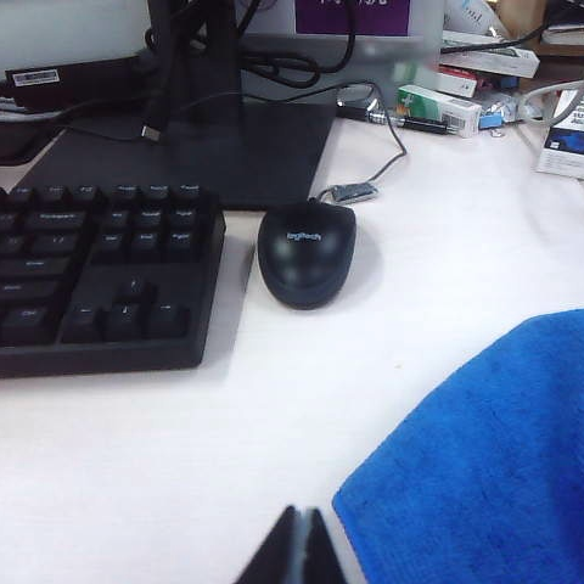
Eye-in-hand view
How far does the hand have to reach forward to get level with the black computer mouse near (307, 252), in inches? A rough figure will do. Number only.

9

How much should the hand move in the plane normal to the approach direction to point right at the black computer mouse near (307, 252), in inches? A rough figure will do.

left by 1 and down by 2

